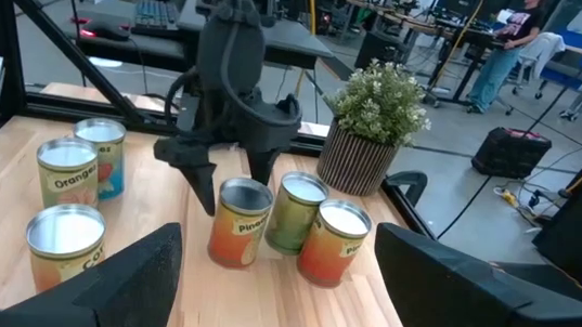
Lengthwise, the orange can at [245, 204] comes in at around 0.116 m.
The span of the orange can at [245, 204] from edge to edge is 0.061 m.
